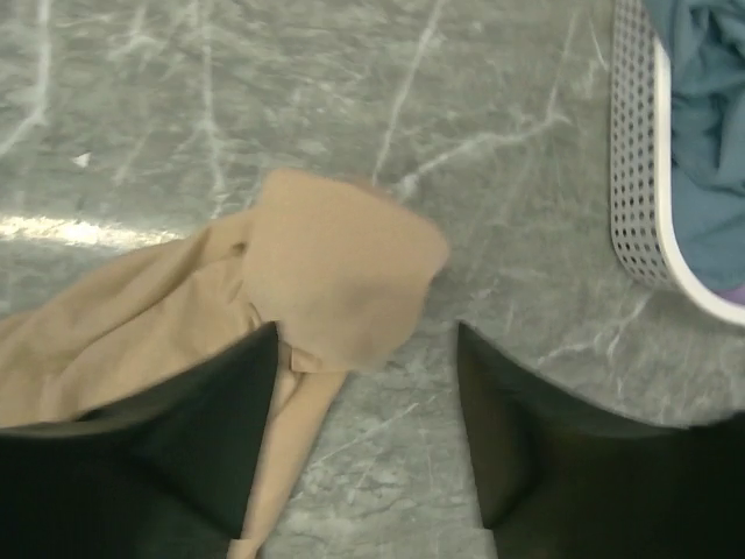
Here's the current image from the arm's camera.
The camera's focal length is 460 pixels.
If the tan cloth seen at (137, 305) were nudged away from the picture's centre line, which way would it travel, right or left? Answer: Left.
If this image were displayed mirrored, would the part of the tan cloth seen at (137, 305) show up on the right or left half? Answer: Right.
